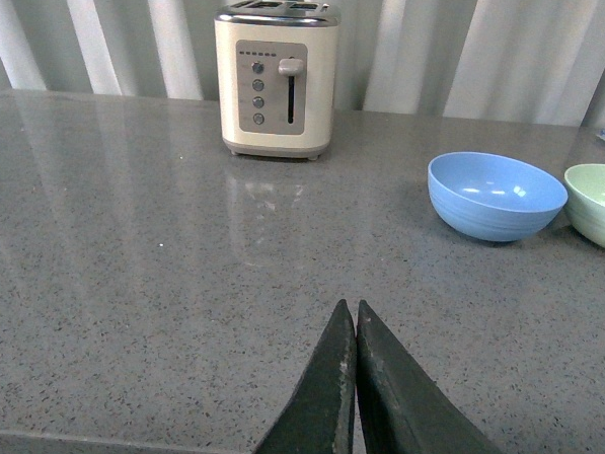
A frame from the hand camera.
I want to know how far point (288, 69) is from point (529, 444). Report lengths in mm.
415 millimeters
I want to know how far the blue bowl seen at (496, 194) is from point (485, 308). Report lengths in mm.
183 millimeters
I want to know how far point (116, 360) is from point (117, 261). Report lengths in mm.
113 millimeters
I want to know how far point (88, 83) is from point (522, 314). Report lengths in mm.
866 millimeters
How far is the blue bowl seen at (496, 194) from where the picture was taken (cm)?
45.4 centimeters
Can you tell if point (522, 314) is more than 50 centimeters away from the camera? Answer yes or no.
no
